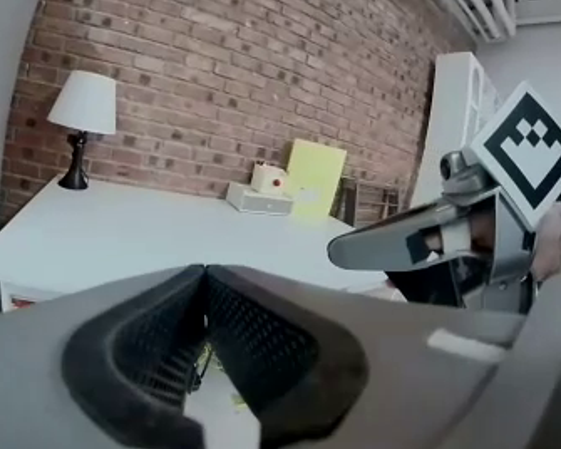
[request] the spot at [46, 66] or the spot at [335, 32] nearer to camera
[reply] The spot at [46, 66]
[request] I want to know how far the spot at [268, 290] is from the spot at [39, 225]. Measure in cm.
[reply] 55.5 centimeters
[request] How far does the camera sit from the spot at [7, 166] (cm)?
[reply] 53.0 centimeters
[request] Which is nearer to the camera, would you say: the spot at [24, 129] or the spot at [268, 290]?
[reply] The spot at [268, 290]
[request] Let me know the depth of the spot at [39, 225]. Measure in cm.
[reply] 38.0 centimeters
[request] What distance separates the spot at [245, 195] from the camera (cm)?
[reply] 94.0 centimeters
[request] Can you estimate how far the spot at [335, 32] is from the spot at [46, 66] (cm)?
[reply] 129.8 centimeters
